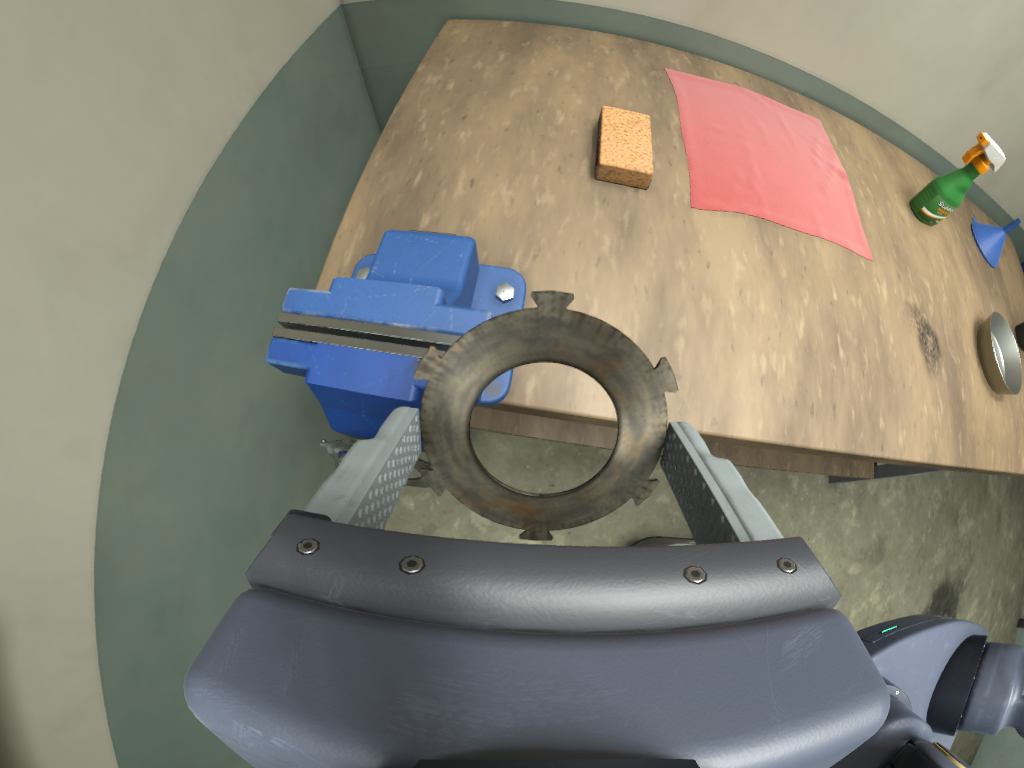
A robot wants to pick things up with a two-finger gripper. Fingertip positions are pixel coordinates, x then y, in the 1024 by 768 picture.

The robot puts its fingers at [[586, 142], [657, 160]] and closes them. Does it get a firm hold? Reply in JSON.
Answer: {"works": true}

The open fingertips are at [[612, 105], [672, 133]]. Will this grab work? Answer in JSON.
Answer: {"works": false, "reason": "misses"}

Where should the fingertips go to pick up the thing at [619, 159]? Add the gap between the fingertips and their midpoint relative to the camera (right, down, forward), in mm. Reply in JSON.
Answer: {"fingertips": [[588, 144], [655, 157]], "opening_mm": 81, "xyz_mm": [130, -275, 427]}

